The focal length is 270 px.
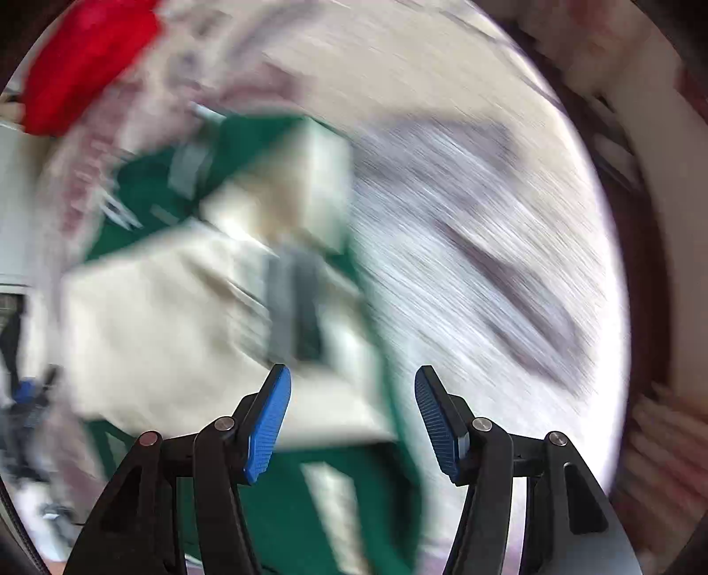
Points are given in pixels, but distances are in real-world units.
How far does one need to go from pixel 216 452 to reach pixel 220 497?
0.054ft

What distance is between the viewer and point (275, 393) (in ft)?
0.304

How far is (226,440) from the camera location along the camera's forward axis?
0.065 metres

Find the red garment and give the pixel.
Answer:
(84, 61)

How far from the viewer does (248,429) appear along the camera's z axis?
2.82 inches

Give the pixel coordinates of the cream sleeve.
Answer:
[168,335]

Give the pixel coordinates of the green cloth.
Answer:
[283,508]

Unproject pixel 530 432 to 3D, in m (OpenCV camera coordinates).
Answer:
(0.162, 0.122, 0.189)

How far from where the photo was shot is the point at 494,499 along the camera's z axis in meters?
0.043

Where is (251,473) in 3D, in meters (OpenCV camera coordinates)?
(-0.028, 0.048, 0.061)

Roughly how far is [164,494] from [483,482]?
8.3 centimetres

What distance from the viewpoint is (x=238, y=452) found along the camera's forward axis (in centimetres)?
6.4

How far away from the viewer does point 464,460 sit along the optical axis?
2.50 inches

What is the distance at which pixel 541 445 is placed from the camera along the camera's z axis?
6.2 centimetres

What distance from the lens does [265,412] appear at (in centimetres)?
8.2
